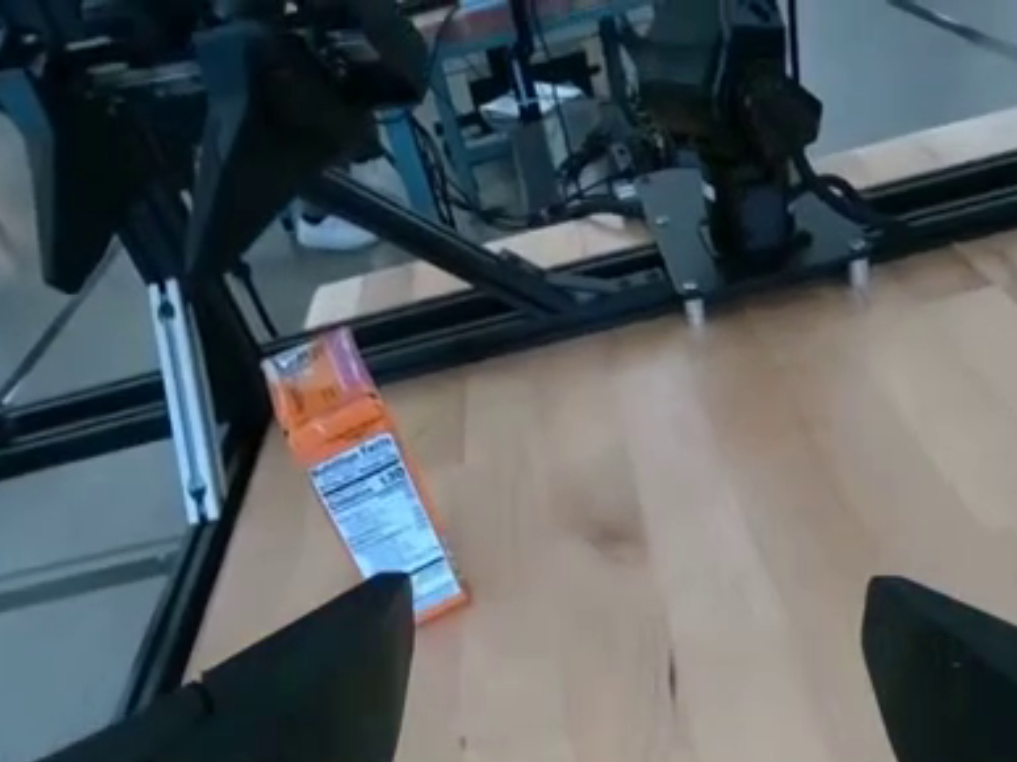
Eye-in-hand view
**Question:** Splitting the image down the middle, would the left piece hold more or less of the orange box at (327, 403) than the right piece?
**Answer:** More

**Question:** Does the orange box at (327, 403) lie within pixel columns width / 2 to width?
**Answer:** No

